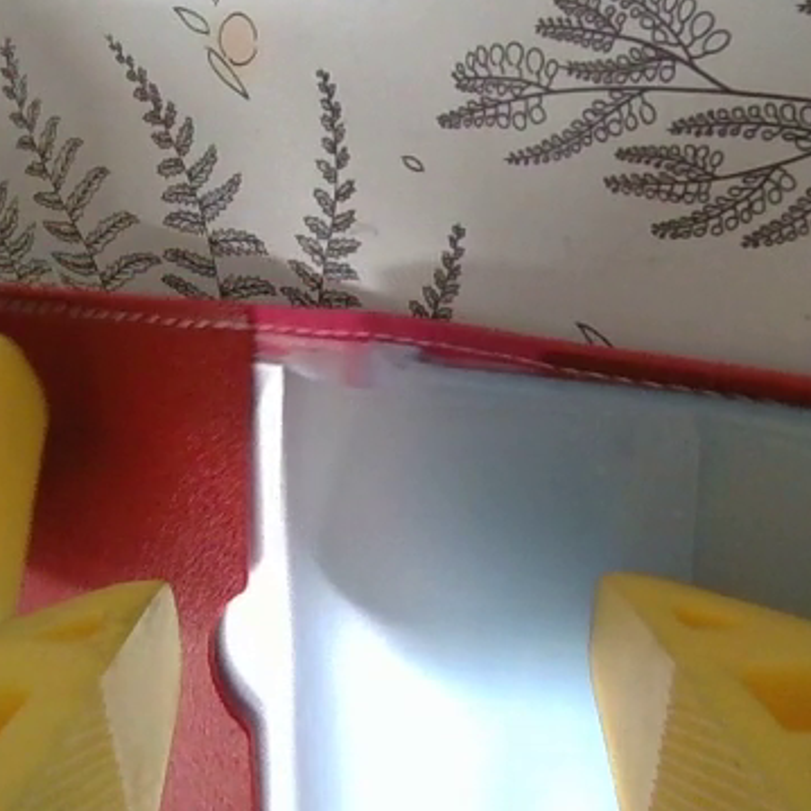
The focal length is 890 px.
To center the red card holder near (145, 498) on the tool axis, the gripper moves 3.9 cm left and 2.2 cm down.
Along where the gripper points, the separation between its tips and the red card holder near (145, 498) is 4.7 cm.
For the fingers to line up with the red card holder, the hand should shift 3.9 cm left.
